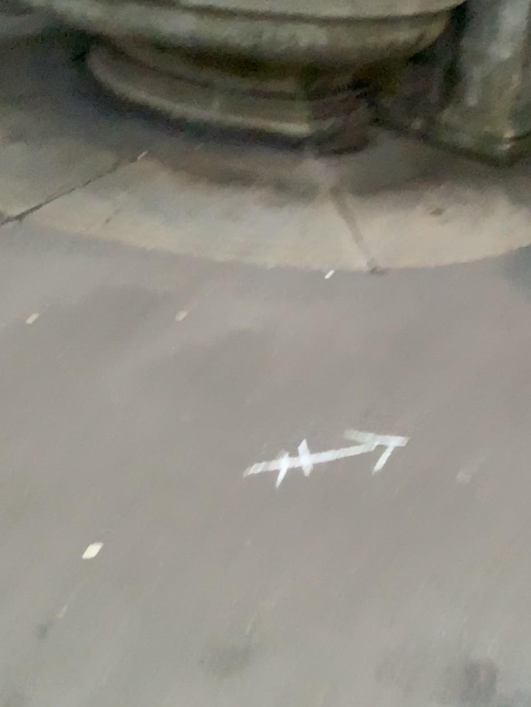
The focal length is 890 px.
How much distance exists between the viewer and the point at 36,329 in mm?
2725

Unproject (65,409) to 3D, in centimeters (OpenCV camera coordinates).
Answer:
(-53, 15, 238)

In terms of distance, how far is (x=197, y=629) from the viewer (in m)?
1.79

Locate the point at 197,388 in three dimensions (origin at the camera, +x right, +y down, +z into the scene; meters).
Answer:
(-0.19, 0.10, 2.50)

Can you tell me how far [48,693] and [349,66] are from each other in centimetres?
285

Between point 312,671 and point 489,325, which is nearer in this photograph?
point 312,671

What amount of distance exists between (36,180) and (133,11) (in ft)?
2.66

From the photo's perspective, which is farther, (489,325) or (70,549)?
(489,325)

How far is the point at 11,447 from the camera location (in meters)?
2.23

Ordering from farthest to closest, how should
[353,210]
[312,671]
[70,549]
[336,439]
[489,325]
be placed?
[353,210] → [489,325] → [336,439] → [70,549] → [312,671]

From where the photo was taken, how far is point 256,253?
326 cm

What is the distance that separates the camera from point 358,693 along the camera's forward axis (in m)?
1.69

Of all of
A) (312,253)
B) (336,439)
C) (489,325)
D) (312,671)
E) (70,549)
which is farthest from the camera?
(312,253)

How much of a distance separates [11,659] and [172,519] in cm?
47

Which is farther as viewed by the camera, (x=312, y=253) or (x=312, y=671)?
(x=312, y=253)

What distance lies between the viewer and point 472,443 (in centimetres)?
237

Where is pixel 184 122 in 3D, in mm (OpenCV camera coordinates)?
(-404, -1158, 4407)

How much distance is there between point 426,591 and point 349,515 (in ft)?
0.86

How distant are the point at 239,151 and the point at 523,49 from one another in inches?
53.5

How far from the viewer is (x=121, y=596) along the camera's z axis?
6.05ft

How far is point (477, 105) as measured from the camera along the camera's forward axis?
4.05 meters

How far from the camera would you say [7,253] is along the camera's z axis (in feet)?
10.4

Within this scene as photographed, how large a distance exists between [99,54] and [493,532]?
11.3ft
